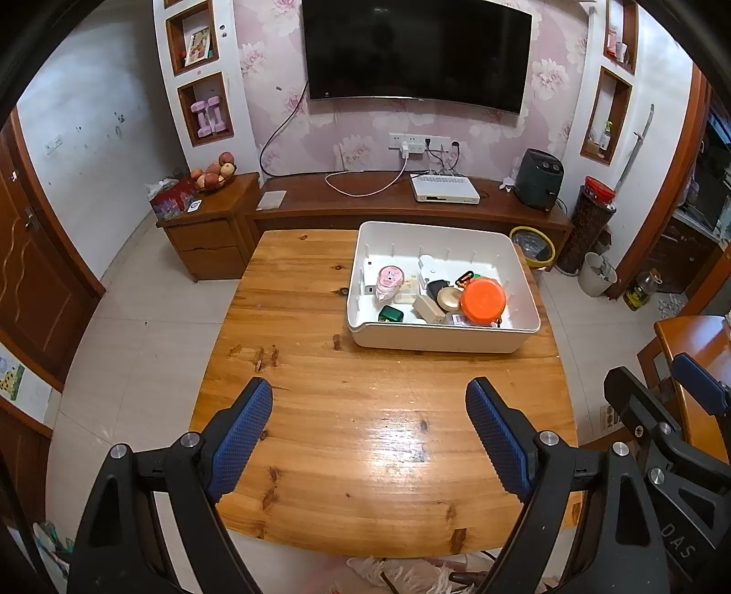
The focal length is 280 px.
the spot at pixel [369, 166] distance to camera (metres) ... 1.400
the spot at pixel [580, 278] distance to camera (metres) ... 1.355
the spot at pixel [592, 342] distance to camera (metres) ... 1.126
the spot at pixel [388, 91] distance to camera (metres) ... 1.015
